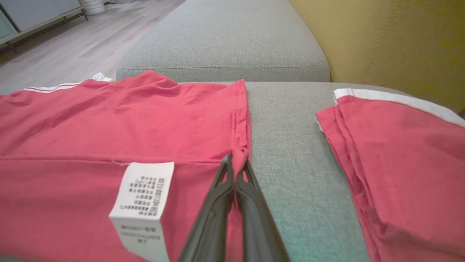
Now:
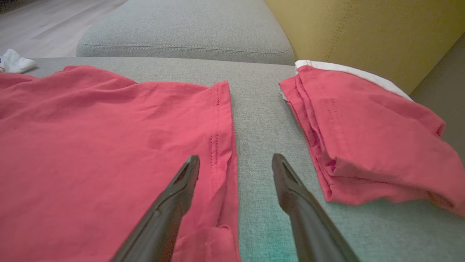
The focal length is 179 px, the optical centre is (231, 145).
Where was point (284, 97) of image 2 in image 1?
[321, 129]
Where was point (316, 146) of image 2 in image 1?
[361, 194]
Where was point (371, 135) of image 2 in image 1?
[431, 192]
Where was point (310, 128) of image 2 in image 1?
[354, 176]
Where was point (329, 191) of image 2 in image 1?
[377, 255]
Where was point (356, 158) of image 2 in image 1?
[412, 224]
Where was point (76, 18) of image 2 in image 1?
[116, 36]
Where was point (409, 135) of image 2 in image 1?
out of view
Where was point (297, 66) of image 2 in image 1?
[336, 96]
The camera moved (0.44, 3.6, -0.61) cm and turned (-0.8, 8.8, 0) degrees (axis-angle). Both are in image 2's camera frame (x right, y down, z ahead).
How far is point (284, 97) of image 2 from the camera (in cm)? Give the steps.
Same point in image 1: (321, 129)
Lens distortion: small
With the camera's turn undone = (321, 129) rotated by (0.8, -8.8, 0) degrees = (289, 128)
Disparity in y = 128 − 97 = 31 px
Pixels from centre = 128 − 145 = -17 px
Depth = (focal length × move down − pixels from centre × move ahead) / disparity = (179 × 3.6 − (-17) × (-0.61)) / 31 = (644.4 − 10.37) / 31 = 634.03 / 31 = 20.5 cm
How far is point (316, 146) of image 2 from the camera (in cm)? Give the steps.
Same point in image 1: (361, 194)
Lens distortion: small
With the camera's turn undone = (361, 194) rotated by (0.8, -8.8, 0) degrees = (323, 187)
Disparity in y = 187 − 146 = 41 px
Pixels from centre = 187 − 145 = 42 px
Depth = (focal length × move down − pixels from centre × move ahead) / disparity = (179 × 3.6 − 42 × (-0.61)) / 41 = (644.4 − (-25.62)) / 41 = 670.02 / 41 = 16.3 cm
